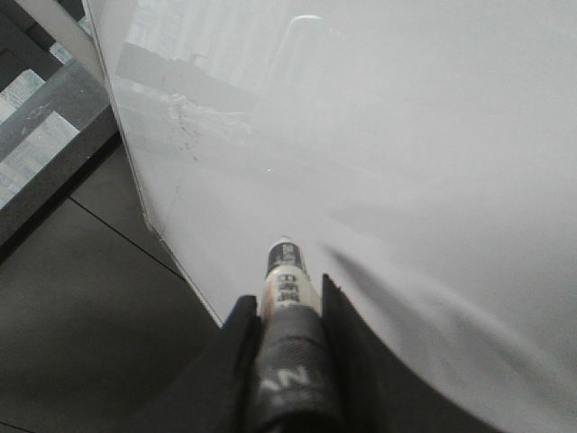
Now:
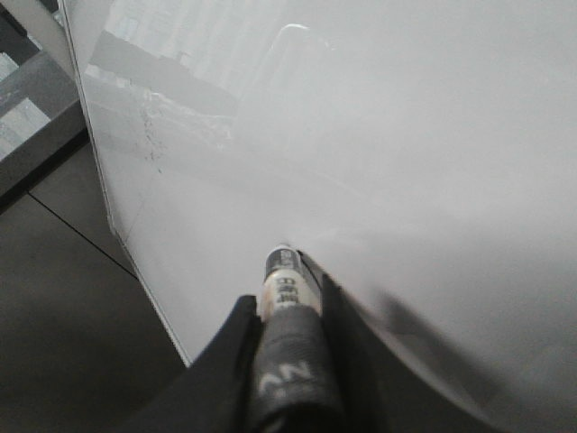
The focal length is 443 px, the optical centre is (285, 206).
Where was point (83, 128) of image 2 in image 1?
[115, 131]
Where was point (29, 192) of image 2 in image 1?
[70, 196]
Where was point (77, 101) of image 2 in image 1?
[107, 106]
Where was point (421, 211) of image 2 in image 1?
[437, 145]
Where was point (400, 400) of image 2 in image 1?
on the gripper
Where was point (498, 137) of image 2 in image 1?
[494, 69]
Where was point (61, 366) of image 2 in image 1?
[111, 359]
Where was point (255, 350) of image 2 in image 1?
on the gripper
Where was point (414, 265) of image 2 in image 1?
[435, 195]
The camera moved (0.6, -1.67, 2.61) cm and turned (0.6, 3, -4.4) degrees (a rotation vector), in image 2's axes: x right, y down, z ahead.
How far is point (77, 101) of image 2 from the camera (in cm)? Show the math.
Same point in image 1: (107, 106)
Lens distortion: small
Corrected for the turn = (107, 106) rotated by (-0.6, -3, 4.4) degrees = (88, 94)
Shift in x = 88 - 77 = 11 px
Pixels from centre = 88 - 285 = -197 px
Depth = (focal length * move right - pixels from centre * move ahead) / shift = (443 * 0.6 - (-197) * 2.61) / 11 = (265.8 - (-514.17)) / 11 = 779.97 / 11 = 70.9 cm
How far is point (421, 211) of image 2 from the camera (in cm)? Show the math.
Same point in image 1: (437, 145)
Lens distortion: small
Corrected for the turn = (437, 145) rotated by (-0.6, -3, 4.4) degrees = (415, 161)
Shift in y = 161 - 211 = -50 px
Pixels from centre = 161 - 206 = -45 px
Depth = (focal length * move down - pixels from centre * move ahead) / shift = (443 * (-1.67) - (-45) * 2.61) / (-50) = (-739.81 - (-117.45)) / (-50) = -622.36 / (-50) = 12.4 cm
